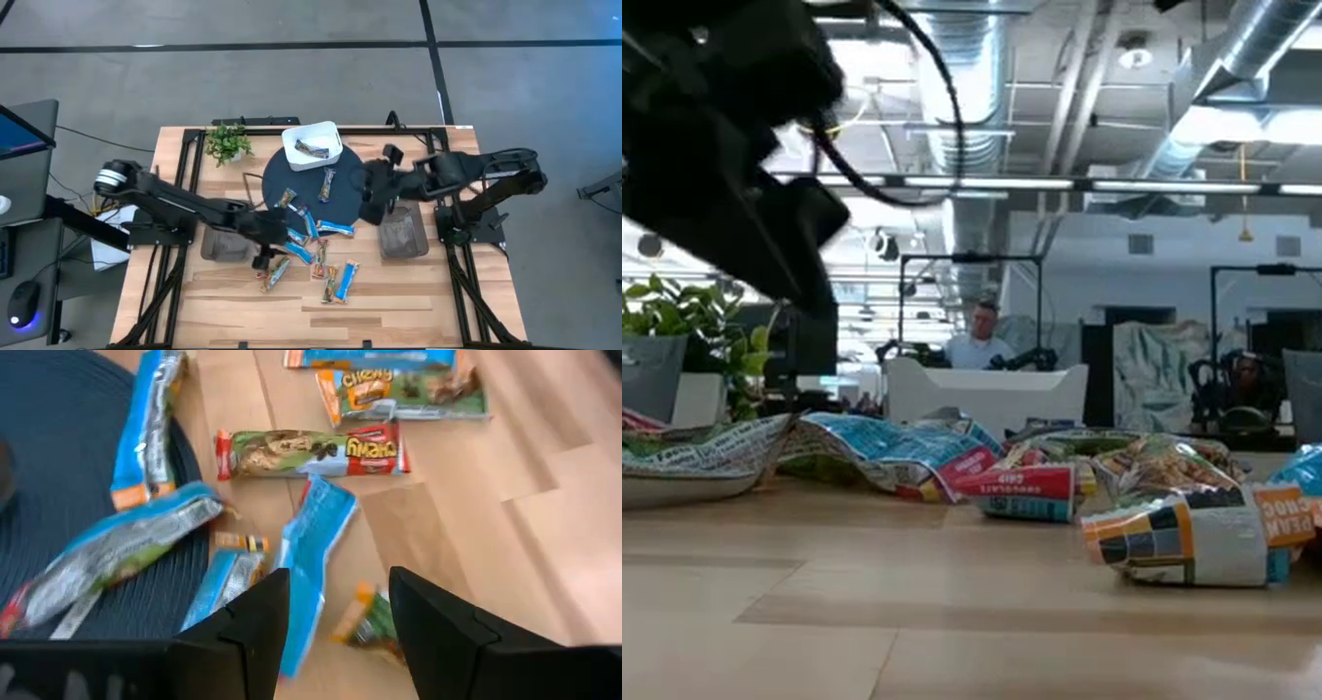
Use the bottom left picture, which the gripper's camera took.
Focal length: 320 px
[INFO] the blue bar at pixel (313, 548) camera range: 17 cm
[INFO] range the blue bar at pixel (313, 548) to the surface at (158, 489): 10 cm
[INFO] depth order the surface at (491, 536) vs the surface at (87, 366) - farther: the surface at (87, 366)
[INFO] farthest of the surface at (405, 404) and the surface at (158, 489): the surface at (405, 404)
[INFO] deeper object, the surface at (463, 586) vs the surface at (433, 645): the surface at (463, 586)
